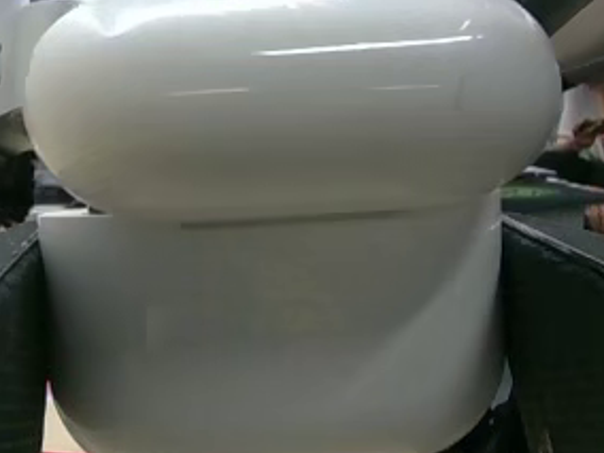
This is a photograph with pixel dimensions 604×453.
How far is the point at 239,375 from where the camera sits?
0.302ft

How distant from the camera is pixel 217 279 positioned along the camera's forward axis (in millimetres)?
90

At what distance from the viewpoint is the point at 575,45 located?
334 mm

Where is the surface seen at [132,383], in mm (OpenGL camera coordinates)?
(-18, -17, -91)

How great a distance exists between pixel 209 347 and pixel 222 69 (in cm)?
3.1

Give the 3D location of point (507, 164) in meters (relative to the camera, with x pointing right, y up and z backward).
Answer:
(0.020, 0.006, -0.087)

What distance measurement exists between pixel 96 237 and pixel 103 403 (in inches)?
0.72

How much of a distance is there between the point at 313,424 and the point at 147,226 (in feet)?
0.091

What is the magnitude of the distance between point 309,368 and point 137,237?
0.077 feet

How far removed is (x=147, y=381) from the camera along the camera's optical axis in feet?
0.297

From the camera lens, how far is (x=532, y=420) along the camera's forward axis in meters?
0.093

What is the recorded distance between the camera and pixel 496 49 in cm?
8.4

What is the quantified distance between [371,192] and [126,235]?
0.026 meters

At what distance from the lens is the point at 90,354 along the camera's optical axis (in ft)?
0.297

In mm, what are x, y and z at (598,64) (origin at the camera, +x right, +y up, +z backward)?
(113, 63, -341)

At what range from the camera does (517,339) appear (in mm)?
97

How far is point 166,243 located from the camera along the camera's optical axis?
0.088m

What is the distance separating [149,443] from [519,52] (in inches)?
2.19
